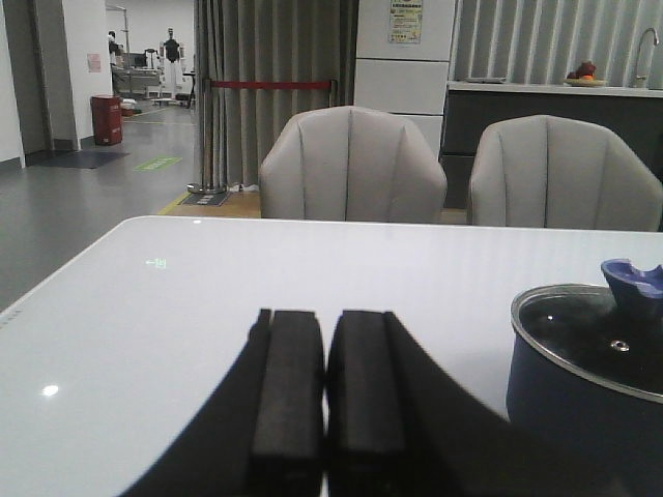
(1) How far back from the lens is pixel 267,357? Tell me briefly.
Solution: About 95 millimeters from the camera.
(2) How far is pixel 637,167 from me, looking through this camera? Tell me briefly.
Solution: Looks like 1242 millimeters.
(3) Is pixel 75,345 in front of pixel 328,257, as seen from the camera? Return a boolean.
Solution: true
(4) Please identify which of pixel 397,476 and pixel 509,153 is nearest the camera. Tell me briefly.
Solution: Pixel 397,476.
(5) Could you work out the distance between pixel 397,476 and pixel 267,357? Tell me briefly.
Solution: Just about 31 millimeters.
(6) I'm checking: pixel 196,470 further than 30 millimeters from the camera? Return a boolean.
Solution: true
